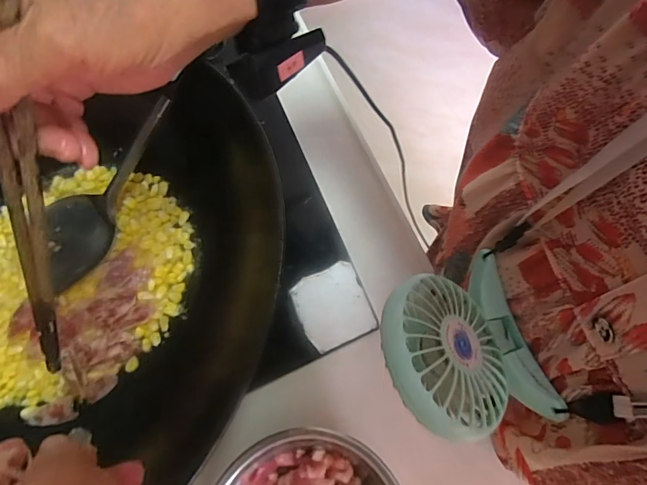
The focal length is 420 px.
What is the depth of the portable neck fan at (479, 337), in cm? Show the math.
Opposite edges: (417, 275), (493, 433)
Physical span ≈ 9.3 cm
Span in the image = √((493 − 417)² + (433 − 275)²) = 175 px
Distance = focal length × physical span / span in the image = 420 × 9.3 / 175 = 22.3 cm
